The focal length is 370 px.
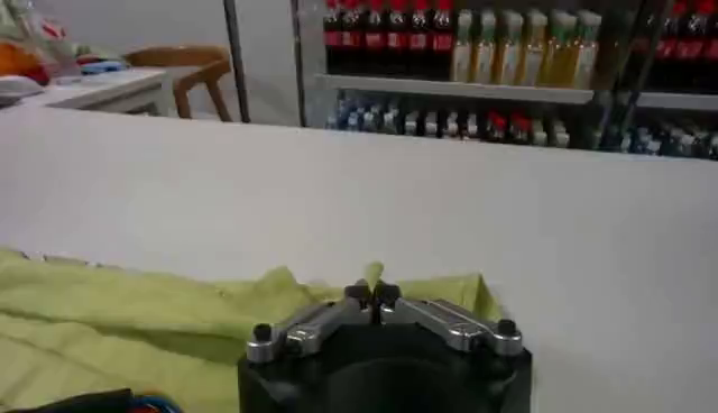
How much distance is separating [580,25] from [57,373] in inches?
52.79

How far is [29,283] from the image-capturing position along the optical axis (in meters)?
0.298

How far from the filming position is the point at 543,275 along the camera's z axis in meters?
0.305

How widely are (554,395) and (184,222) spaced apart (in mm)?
347

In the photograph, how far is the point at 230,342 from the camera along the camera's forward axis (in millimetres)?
247

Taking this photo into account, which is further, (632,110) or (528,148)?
(632,110)

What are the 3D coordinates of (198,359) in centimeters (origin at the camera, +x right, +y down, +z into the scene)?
(-10.7, 9.4, 23.8)

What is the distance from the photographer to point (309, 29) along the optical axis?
177.1cm

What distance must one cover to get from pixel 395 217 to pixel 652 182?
1.081 feet

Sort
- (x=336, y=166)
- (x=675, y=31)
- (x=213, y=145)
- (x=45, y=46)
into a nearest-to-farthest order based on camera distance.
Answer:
(x=336, y=166) → (x=213, y=145) → (x=45, y=46) → (x=675, y=31)

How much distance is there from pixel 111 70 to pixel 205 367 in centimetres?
117.2

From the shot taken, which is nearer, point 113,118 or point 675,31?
point 113,118

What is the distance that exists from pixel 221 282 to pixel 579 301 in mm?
278

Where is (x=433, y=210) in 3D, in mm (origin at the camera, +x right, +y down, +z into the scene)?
(74, -3, 394)

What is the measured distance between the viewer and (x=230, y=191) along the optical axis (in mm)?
433

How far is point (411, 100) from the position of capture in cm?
147.2

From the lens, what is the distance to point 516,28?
110.2 centimetres

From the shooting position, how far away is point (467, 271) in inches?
12.22

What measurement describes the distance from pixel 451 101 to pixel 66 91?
120.2 centimetres

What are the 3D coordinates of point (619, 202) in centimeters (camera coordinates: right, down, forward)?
(28.3, -1.2, 40.7)

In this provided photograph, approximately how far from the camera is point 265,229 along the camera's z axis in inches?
14.32

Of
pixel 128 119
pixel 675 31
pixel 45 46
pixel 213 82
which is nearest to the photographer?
pixel 128 119

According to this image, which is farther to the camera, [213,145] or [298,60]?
[298,60]
